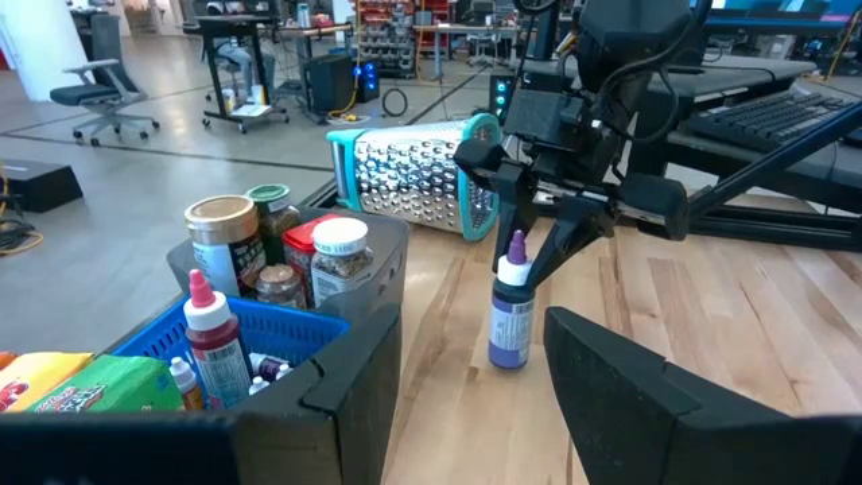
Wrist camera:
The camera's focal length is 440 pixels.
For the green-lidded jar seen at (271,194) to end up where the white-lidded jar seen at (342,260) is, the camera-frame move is 9 cm to the right, 6 cm down and 8 cm back.
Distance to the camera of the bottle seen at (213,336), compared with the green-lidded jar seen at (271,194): closer.
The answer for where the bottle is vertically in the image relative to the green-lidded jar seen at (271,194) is down.
